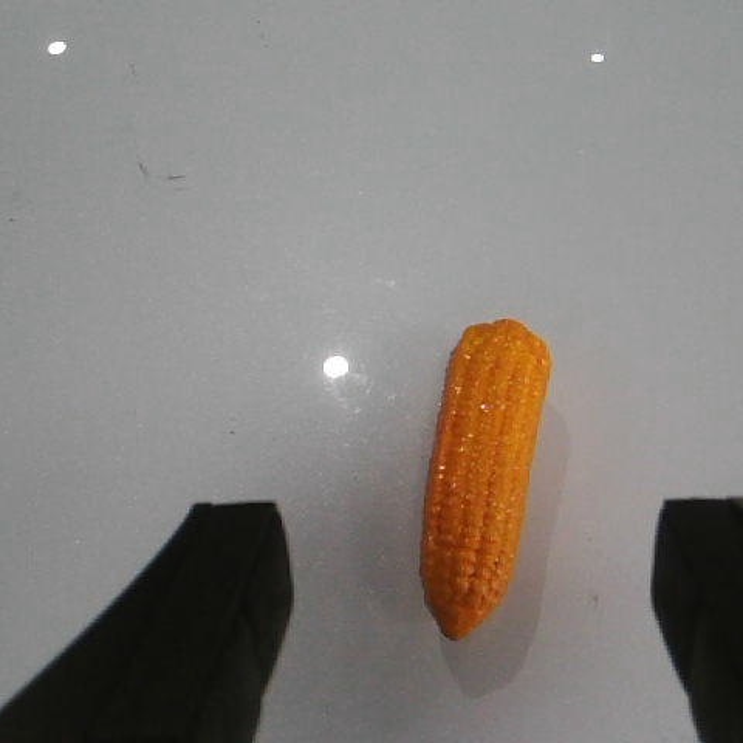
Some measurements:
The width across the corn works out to 0.040 m.
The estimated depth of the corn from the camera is 0.327 m.
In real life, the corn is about 0.136 m long.
